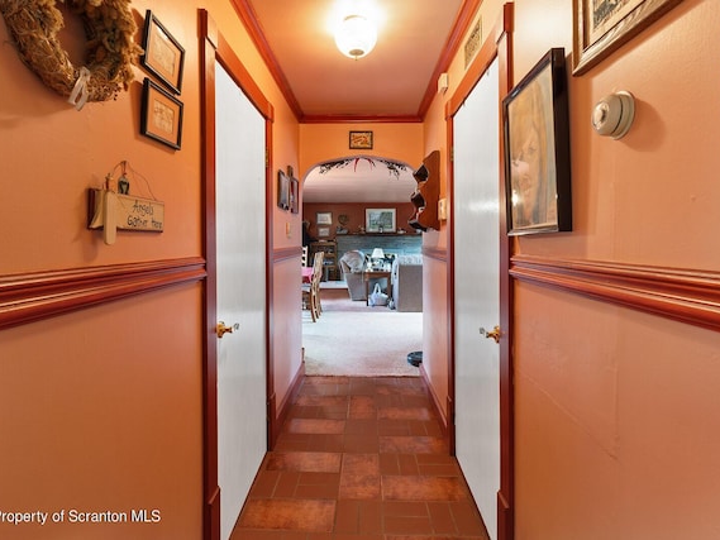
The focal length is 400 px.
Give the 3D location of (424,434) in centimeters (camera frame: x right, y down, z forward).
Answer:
(41, 107, 260)

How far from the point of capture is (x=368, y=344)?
15.6 ft

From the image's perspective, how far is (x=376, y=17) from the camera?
1993 mm

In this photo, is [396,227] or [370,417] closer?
[370,417]

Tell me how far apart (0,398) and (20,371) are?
0.05 meters

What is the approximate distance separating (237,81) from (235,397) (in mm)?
1428

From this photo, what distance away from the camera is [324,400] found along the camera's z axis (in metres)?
3.13

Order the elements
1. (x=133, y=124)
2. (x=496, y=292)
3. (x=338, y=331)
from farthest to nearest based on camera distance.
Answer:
(x=338, y=331) > (x=496, y=292) > (x=133, y=124)

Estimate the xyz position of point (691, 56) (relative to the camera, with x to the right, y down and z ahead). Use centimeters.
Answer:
(52, -33, 64)

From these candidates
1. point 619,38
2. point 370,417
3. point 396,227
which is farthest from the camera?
point 396,227

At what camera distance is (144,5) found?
1008 mm

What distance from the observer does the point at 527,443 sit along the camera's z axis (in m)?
1.33

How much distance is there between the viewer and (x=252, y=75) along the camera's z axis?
6.86ft

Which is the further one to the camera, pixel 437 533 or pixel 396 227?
pixel 396 227

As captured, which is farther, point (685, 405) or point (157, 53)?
point (157, 53)

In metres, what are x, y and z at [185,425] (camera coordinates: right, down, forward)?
(-0.57, 0.51, 1.28)

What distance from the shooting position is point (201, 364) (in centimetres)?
141

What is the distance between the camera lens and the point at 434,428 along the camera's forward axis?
2685 millimetres

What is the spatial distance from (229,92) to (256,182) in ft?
1.64

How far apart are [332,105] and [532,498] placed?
9.48 ft

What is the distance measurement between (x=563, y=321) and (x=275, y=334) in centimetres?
181

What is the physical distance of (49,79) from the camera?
0.66 meters

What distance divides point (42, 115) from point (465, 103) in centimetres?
183
